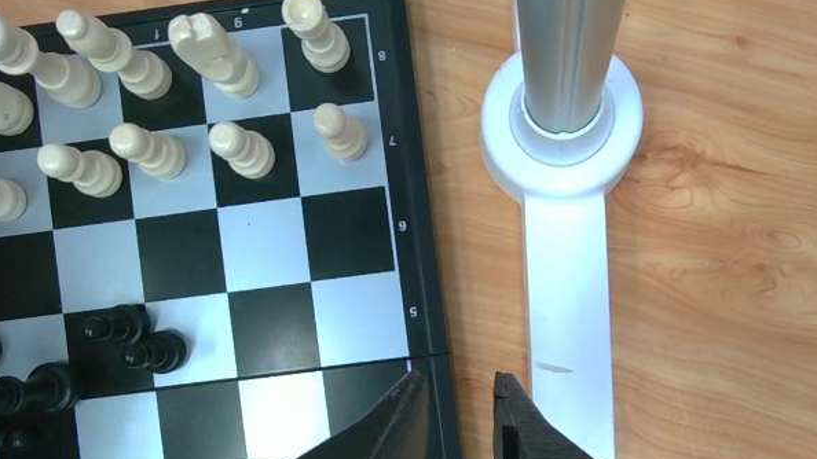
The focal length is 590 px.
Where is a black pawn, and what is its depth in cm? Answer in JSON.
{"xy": [158, 355], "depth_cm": 20.7}
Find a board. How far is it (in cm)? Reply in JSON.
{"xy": [279, 264], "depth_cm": 21.9}
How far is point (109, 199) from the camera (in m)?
0.220
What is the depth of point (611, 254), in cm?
23.2
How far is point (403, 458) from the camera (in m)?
0.104
